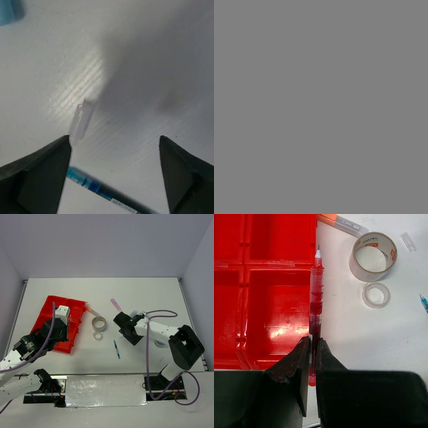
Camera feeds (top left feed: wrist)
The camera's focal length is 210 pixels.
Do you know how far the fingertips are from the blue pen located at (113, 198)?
3.4 inches
